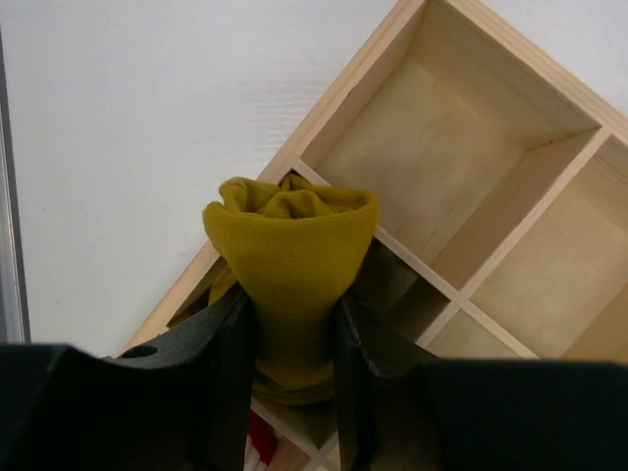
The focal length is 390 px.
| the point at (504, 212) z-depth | 0.146m |
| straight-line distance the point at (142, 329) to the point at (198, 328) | 0.056m |
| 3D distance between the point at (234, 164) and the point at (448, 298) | 0.115m |
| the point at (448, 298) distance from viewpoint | 0.131m |
